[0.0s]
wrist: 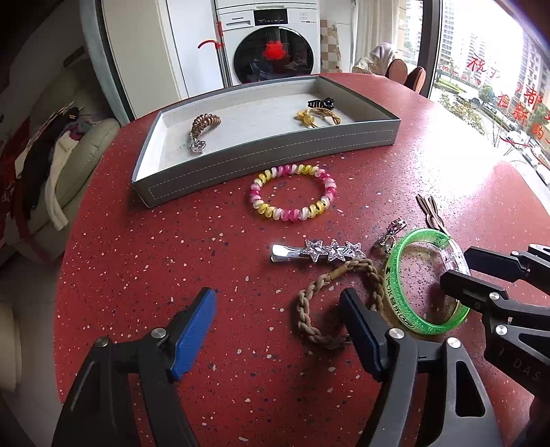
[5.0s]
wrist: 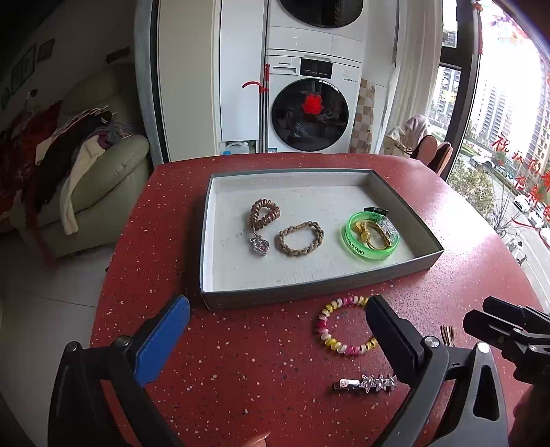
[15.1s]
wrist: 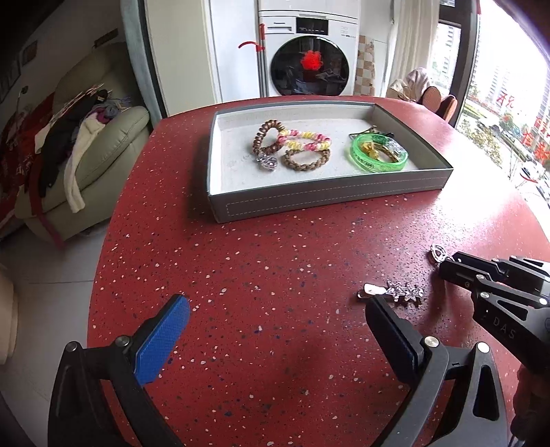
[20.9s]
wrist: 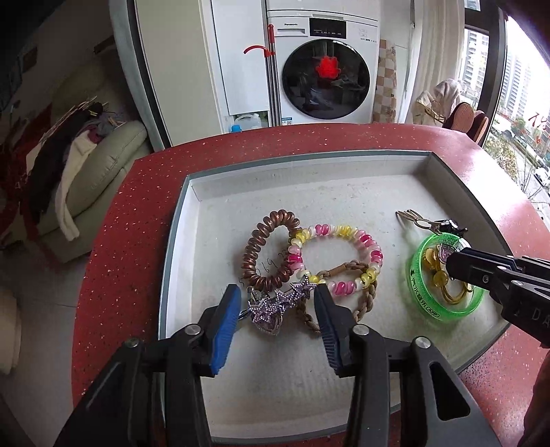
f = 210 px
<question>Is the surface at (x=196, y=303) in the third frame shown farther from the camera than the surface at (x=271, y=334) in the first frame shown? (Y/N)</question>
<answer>Y</answer>
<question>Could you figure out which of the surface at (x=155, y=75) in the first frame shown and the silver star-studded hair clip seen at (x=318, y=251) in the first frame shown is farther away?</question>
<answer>The surface at (x=155, y=75) in the first frame shown</answer>
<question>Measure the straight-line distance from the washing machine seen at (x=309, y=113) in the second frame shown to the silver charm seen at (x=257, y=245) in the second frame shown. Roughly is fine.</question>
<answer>Approximately 1.20 meters</answer>
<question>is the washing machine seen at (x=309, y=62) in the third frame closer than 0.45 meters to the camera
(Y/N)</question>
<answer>N</answer>
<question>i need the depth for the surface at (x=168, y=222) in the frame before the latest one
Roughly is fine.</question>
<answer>Approximately 0.20 meters</answer>
